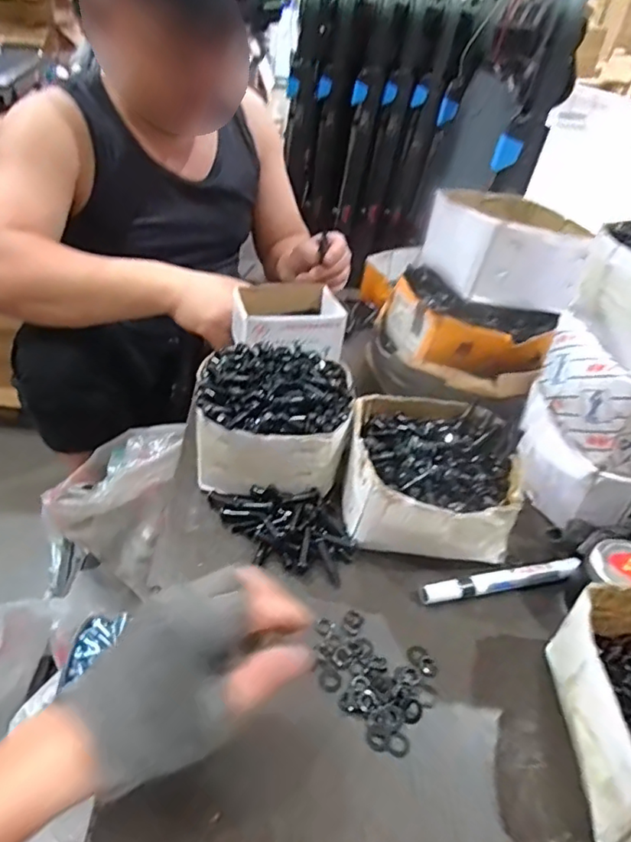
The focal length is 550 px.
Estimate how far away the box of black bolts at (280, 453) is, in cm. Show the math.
Edges: (195, 447), (347, 445)
True size across the view ≈ 14.7 cm
Size in pixels = √((347 - 195)² + (447 - 445)²) = 152 px
Distance from the camera = focal length × true size / size in pixels = 550 × 14.7 / 152 = 53.2 cm
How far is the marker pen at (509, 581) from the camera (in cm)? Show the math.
Edges: (418, 595), (579, 567)
True size across the view ≈ 13.5 cm
Size in pixels = √((579 - 418)² + (595 - 567)²) = 163 px
Distance from the camera = focal length × true size / size in pixels = 550 × 13.5 / 163 = 45.6 cm
